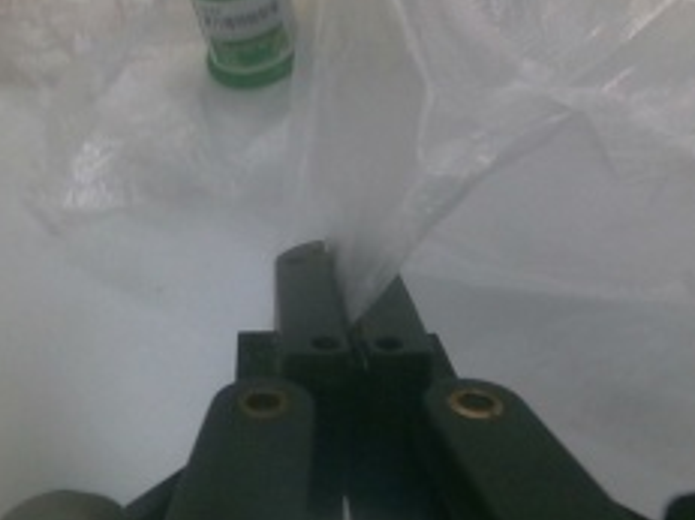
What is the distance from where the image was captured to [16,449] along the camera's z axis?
0.16m

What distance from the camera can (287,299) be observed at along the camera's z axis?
0.09m

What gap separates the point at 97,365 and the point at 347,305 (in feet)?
0.36

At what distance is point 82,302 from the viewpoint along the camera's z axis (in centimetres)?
18.9

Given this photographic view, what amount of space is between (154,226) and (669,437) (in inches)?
5.90

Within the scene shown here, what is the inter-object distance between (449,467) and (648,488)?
0.334 ft

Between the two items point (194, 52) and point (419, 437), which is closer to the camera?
point (419, 437)

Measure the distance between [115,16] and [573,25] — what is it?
187 millimetres

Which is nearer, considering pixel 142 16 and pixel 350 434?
pixel 350 434

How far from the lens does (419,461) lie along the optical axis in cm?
7.4

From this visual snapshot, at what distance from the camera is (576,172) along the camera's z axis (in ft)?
0.64

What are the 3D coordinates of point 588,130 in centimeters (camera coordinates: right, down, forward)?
(7.0, -3.8, 20.1)

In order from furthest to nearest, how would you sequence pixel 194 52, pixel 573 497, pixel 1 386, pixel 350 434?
pixel 194 52 > pixel 1 386 > pixel 350 434 > pixel 573 497

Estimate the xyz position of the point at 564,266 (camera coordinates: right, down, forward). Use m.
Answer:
(0.056, 0.002, 0.179)

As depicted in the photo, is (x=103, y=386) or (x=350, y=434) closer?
(x=350, y=434)

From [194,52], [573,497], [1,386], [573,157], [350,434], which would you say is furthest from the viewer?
[194,52]

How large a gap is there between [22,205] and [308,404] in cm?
18.8

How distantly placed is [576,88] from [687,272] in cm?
6.7

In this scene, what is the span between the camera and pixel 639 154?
0.640ft

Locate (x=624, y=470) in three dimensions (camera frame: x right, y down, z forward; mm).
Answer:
(59, 45, 148)

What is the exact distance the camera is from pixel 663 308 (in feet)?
0.56

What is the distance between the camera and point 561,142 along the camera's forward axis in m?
0.20

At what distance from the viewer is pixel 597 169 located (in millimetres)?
196
